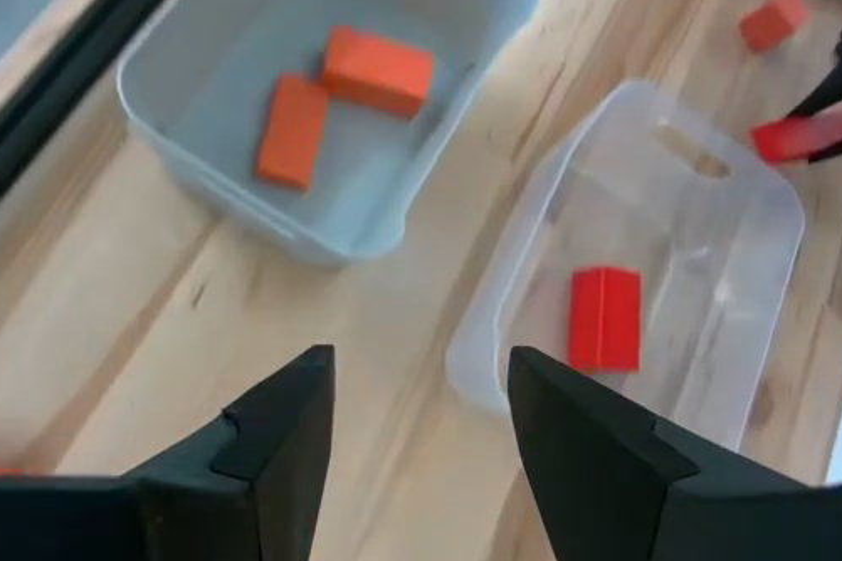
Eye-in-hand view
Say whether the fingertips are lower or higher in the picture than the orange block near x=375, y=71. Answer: The fingertips are lower in the picture.
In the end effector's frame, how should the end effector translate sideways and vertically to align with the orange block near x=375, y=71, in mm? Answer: It's 15 mm to the left and 61 mm up in the gripper's frame.
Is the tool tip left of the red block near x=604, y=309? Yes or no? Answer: yes
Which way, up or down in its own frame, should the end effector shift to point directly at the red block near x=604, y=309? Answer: In the gripper frame, the vertical direction toward the red block near x=604, y=309 is down.
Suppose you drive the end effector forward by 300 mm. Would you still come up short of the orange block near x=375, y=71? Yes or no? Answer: no
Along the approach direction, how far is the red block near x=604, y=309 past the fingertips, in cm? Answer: I'd say 20.1 cm.
